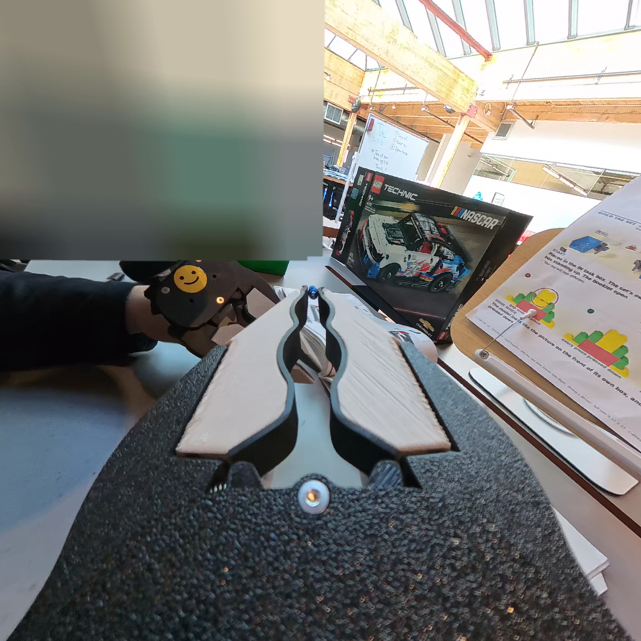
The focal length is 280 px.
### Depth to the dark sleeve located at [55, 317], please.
25.4 centimetres

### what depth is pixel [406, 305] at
62.3 centimetres

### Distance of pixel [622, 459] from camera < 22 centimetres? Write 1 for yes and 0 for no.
0

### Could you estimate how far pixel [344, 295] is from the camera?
62.8 centimetres

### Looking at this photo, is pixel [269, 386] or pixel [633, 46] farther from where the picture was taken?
Pixel [633, 46]

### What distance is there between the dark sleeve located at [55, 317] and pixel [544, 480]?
55.0 centimetres

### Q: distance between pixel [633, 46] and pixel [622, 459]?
716.9 centimetres

